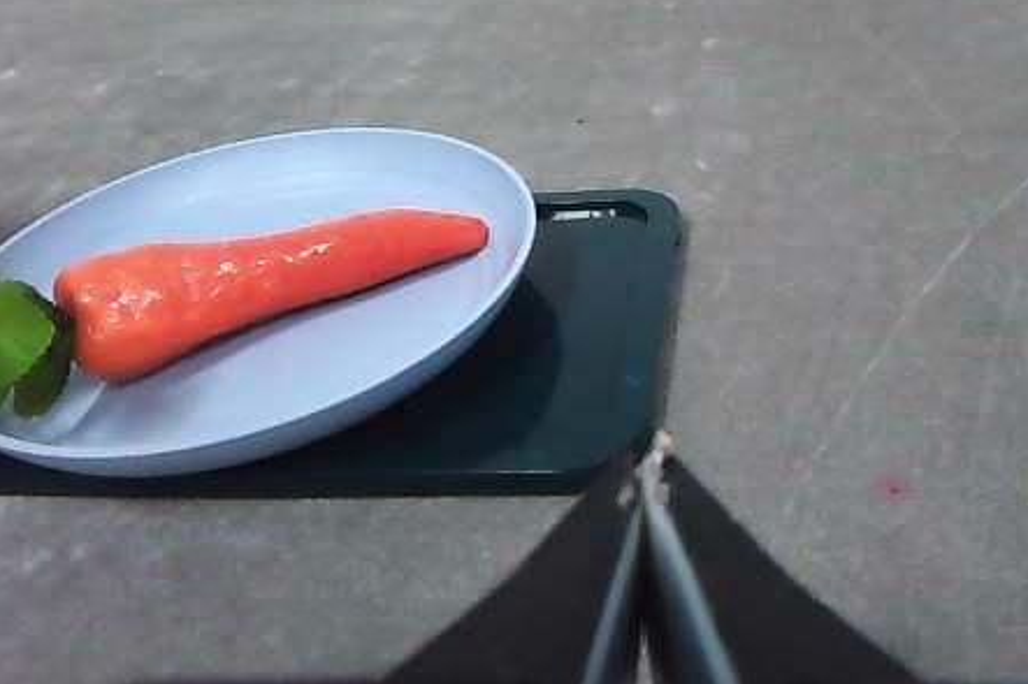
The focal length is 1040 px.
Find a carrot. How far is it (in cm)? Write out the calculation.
Position in the image: (145, 304)
Edge pixels: (73, 332), (403, 208)
Apparent span = sqrt((403 - 73)**2 + (332 - 208)**2) = 353 px
Real span ~ 11.0 cm
Depth = focal length * real span / apparent span = 1040 * 11.0 / 353 = 32.4 cm
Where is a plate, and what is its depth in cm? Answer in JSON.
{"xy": [298, 376], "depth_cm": 33.5}
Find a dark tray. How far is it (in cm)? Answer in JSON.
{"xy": [551, 393], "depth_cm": 32.3}
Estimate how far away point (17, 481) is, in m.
0.315
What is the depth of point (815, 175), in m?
0.432
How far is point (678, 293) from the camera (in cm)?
36.9
